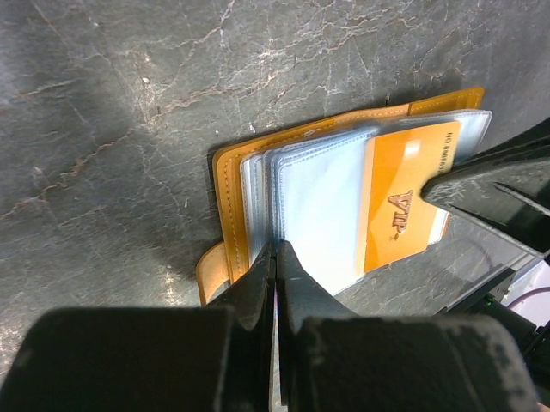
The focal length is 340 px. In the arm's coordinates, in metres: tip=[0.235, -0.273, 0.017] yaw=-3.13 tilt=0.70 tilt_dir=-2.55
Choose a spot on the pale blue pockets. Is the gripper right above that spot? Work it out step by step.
Pale blue pockets: at (314, 201)
Spot straight below the gripper: (261, 239)
Gap right in the picture ≈ 0.019 m
Gap up in the picture ≈ 0.021 m
Picture right, in the arm's axes = (cos(yaw), sin(yaw)) = (cos(-3.13), sin(-3.13)) = (-1.000, -0.012)
Picture up, in the arm's axes = (-sin(yaw), cos(yaw)) = (0.012, -1.000)
Move = gap right * picture right + gap up * picture up = 0.019 * (-1.000, -0.012) + 0.021 * (0.012, -1.000) = (-0.019, -0.021) m
New position = tip + move = (0.235, -0.273) + (-0.019, -0.021) = (0.216, -0.294) m
Distance to move = sqrt((-0.019)^2 + (-0.021)^2) = 0.028 m
Lined up (within 0.02 m)? 0.028 >= 0.02, so no
